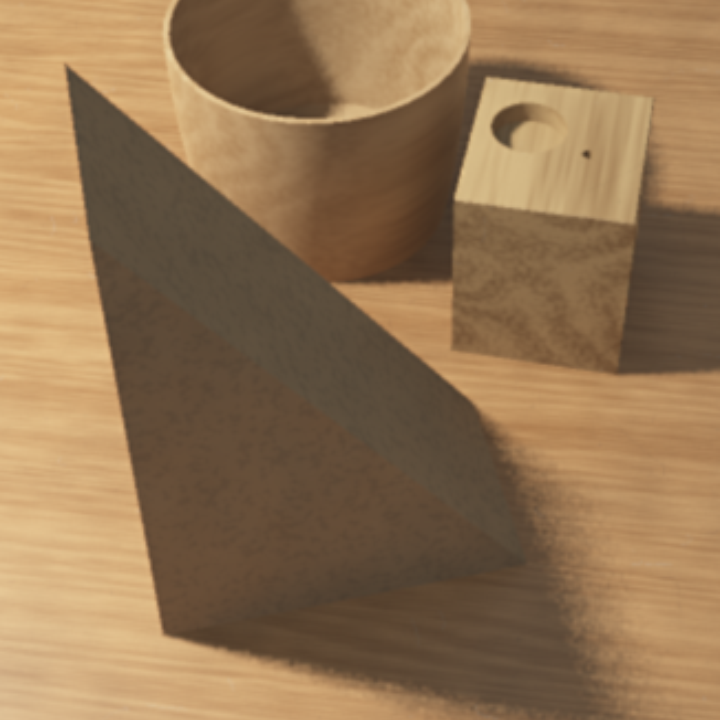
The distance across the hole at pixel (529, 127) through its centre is 2.7 cm.
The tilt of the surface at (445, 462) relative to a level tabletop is 56°.
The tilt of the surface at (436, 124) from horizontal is 87°.
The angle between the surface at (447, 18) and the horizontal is 88°.
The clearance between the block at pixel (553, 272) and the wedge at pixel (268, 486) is 2.3 cm.
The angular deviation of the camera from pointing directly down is 41°.
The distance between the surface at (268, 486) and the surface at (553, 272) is 14.2 cm.
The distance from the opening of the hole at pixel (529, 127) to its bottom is 0.9 cm.
